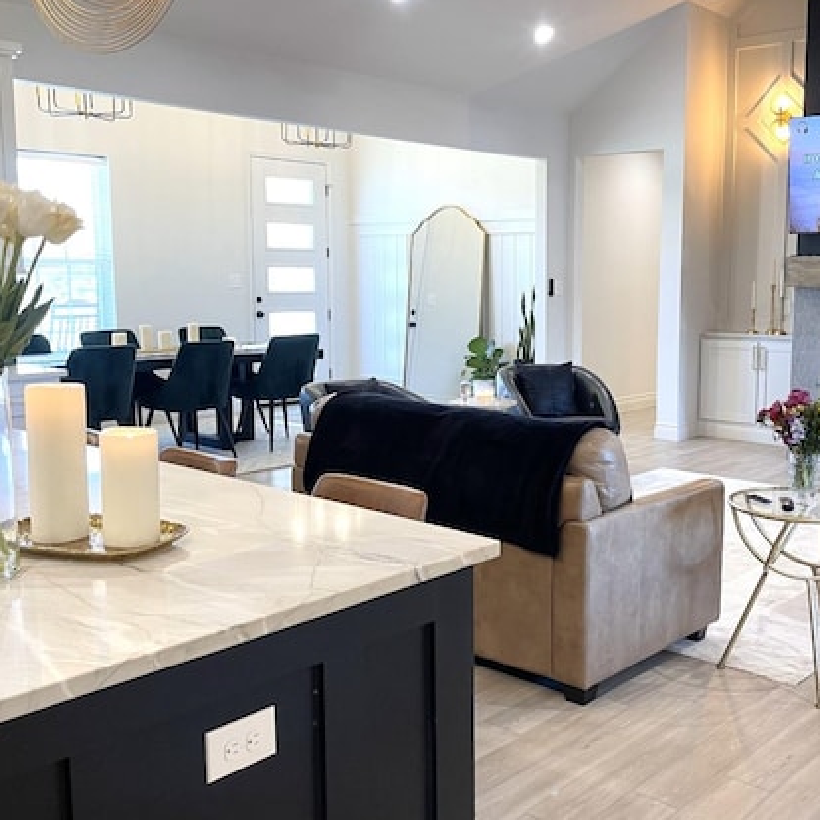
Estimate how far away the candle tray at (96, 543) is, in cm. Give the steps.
Opposite edges: (15, 536), (183, 536)
True span ≈ 26.6 cm
Span in pixels = 183 - 15 = 168 px
Focal length ≈ 970 px
Distance = focal length · true span / span in pixels = 970 · 26.6 / 168 = 153.6 cm
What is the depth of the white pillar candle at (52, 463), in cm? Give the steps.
Opposite edges: (54, 383), (61, 544)
True span ≈ 25.5 cm
Span in pixels = √((61 - 54)² + (544 - 383)²) = 161 px
Distance = focal length · true span / span in pixels = 970 · 25.5 / 161 = 153.6 cm
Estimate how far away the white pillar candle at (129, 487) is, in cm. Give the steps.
Opposite edges: (128, 426), (132, 548)
True span ≈ 19.5 cm
Span in pixels = √((132 - 128)² + (548 - 426)²) = 122 px
Distance = focal length · true span / span in pixels = 970 · 19.5 / 122 = 155.0 cm
